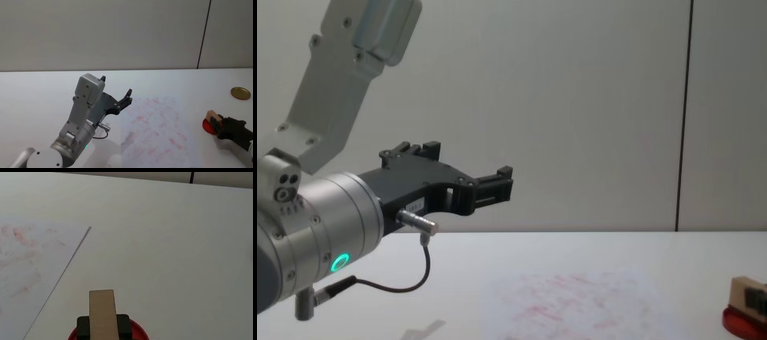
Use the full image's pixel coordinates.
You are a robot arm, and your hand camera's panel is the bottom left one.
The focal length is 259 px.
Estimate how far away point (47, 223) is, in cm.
34.9
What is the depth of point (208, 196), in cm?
37.1
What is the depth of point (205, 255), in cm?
28.2
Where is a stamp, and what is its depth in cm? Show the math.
Position in the image: (103, 325)
Edges: (89, 330), (118, 329)
Apparent span = √((118 − 89)² + (330 − 329)²) = 29 px
Actual span ≈ 1.8 cm
Distance = focal length × actual span ÷ apparent span = 259 × 1.8 ÷ 29 = 16.1 cm
